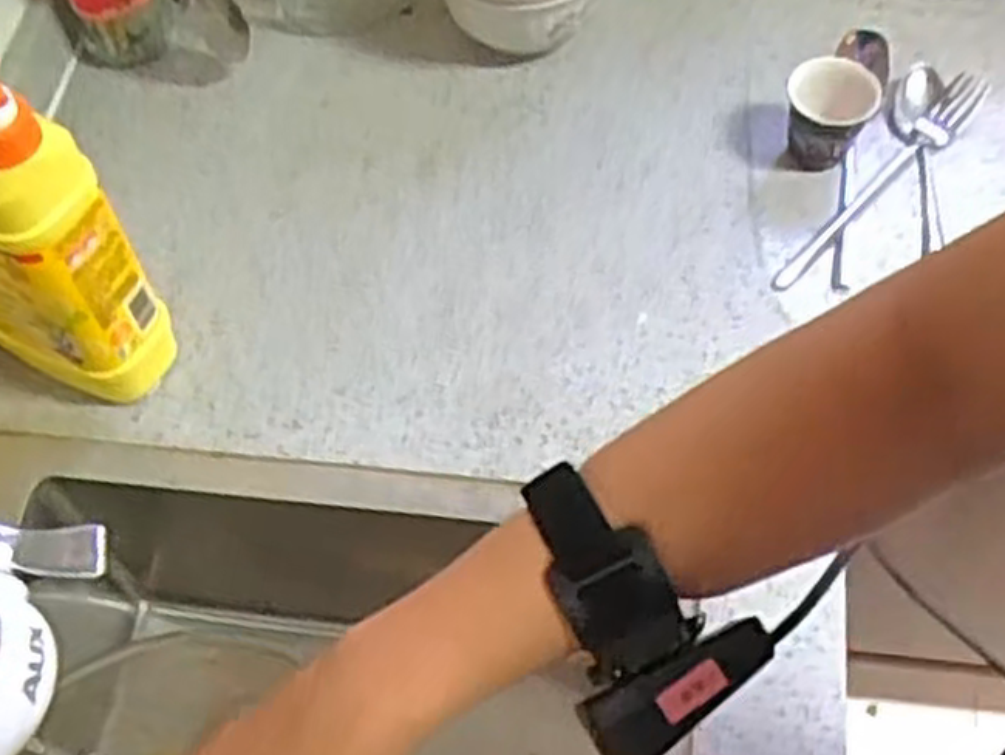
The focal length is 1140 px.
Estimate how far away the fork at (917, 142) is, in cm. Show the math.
Endpoints: (980, 79), (781, 293)
Real size: about 18.3 cm
Size in pixels = sqrt((980 - 781)^2 + (293 - 79)^2) = 292 px
Depth = focal length * real size / size in pixels = 1140 * 18.3 / 292 = 71.4 cm
